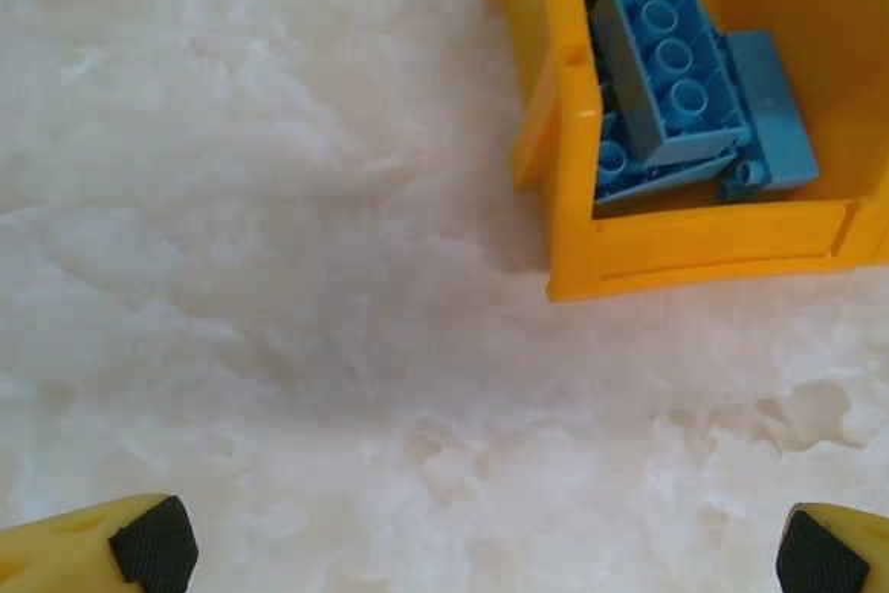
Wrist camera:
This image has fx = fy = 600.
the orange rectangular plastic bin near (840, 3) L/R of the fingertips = right
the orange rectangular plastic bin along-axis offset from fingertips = 163 mm
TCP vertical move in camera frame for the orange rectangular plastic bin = up
